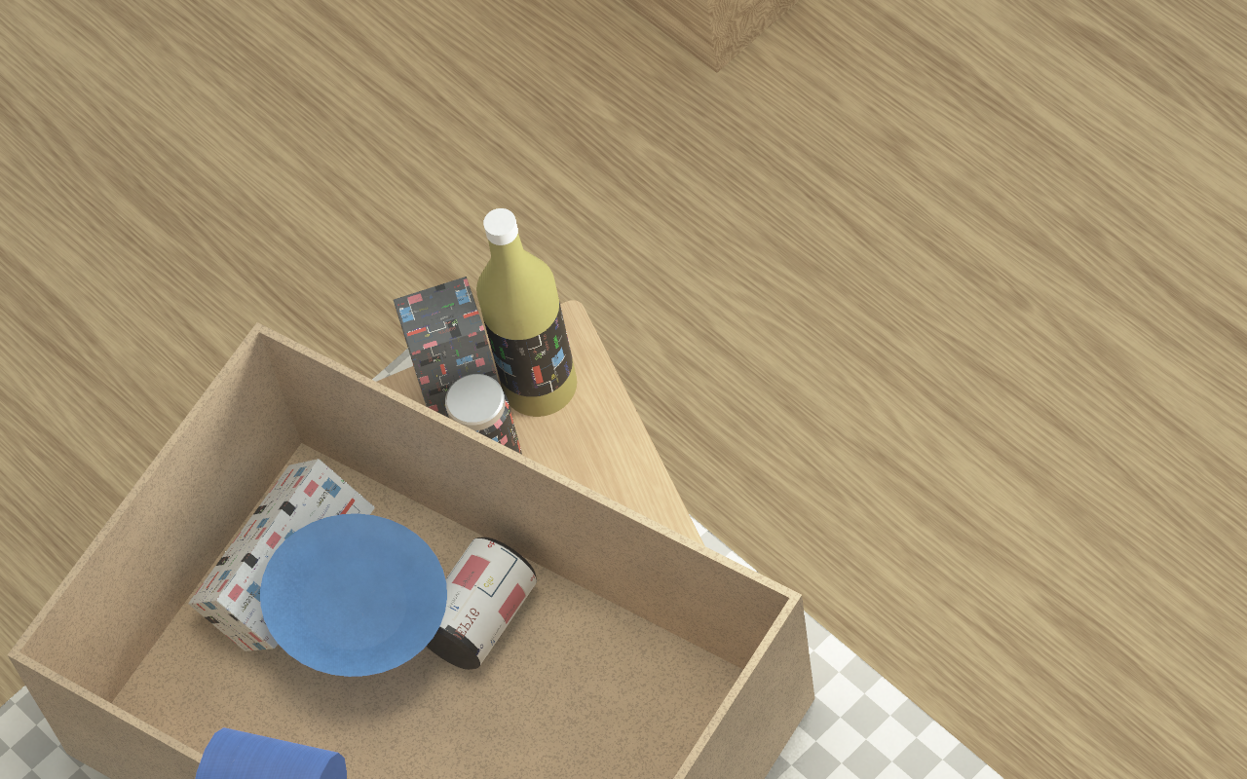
Taking depth into account, the surface at (13,219) and the bottle seen at (524,322) are 1.4 m apart.
The z-distance from the camera to the box seen at (444,338) is 3.2 m.
The can seen at (481,601) sits 3.2 m from the camera.
From the look of it, the surface at (1020,657) is 4.0 m from the camera.
The camera is separated from the bottle seen at (524,322) by 3.2 m.
Going straight from the surface at (1020,657) to the can seen at (481,601) covers 1.0 m.
